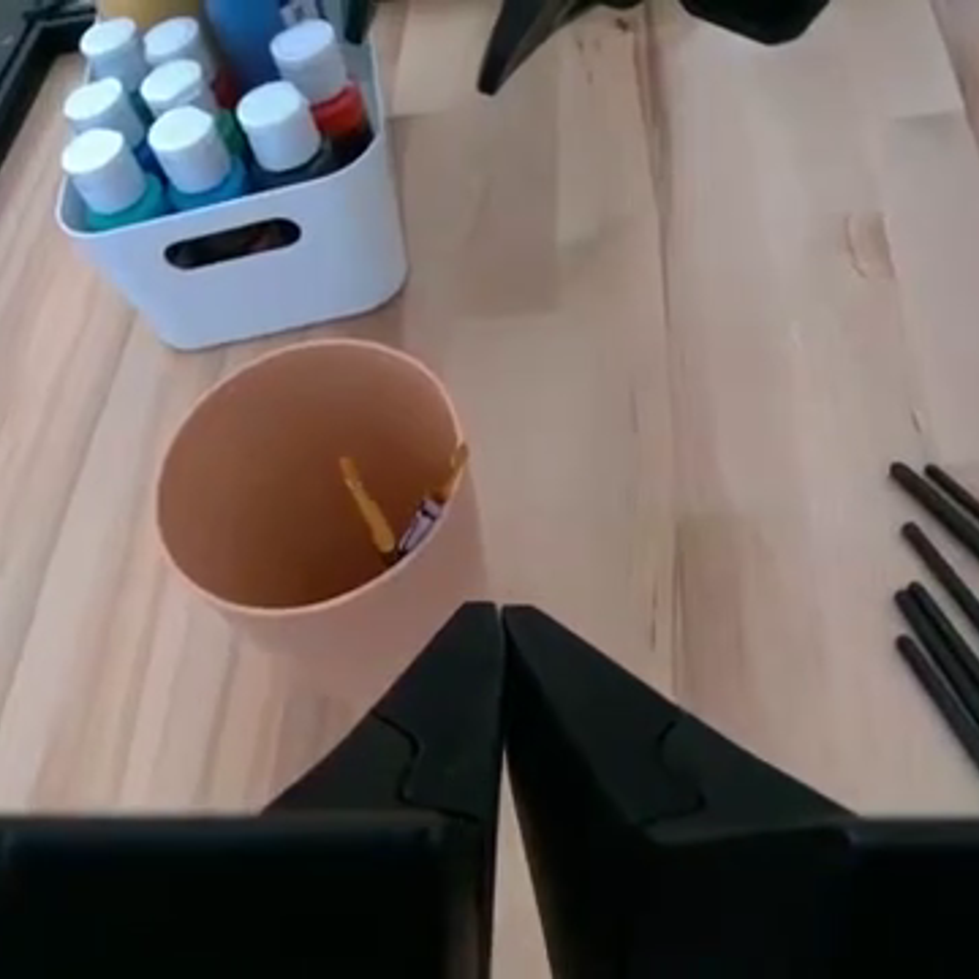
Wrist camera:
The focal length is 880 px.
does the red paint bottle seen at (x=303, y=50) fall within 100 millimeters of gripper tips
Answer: No
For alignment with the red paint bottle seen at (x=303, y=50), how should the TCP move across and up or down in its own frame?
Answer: Left 59 millimeters and up 103 millimeters
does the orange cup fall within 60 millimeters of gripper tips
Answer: No
